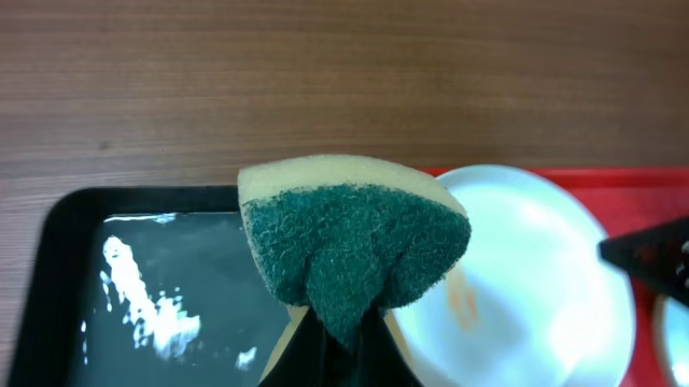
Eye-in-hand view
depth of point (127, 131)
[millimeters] It's about 286 millimeters away.
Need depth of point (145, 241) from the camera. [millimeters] Maybe 255 millimeters.
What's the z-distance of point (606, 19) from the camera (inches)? Estimated at 15.3 inches.
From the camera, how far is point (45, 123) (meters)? About 0.281 meters.
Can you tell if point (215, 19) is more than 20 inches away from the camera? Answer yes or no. no
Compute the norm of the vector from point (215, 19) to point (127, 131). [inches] It's about 5.4 inches.
